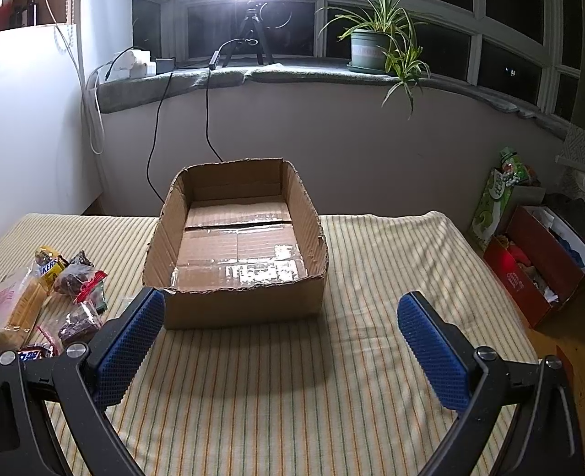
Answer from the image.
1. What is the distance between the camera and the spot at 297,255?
Somewhere near 34.9 centimeters.
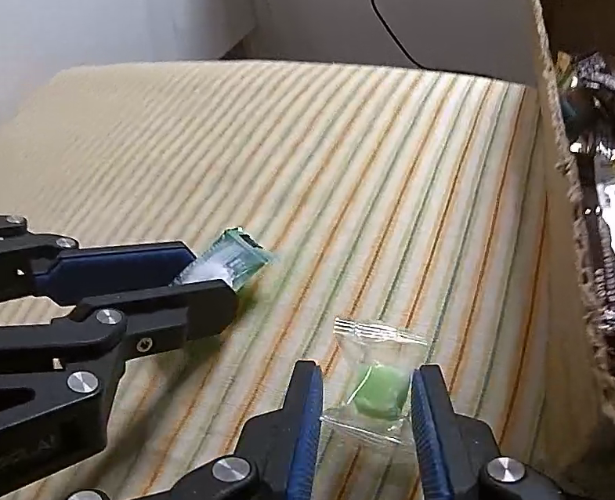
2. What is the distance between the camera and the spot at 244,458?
Somewhere near 8.2 centimeters.
